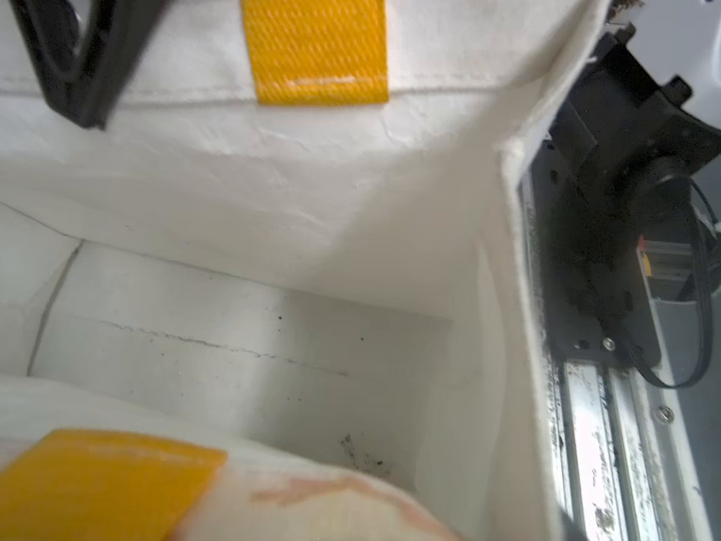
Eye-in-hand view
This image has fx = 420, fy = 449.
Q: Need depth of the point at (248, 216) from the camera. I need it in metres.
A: 0.187
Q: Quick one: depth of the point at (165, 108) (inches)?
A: 4.9
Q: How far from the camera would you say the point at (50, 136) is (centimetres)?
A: 14.7
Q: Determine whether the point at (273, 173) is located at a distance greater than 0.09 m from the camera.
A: yes
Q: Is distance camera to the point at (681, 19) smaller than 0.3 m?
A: yes
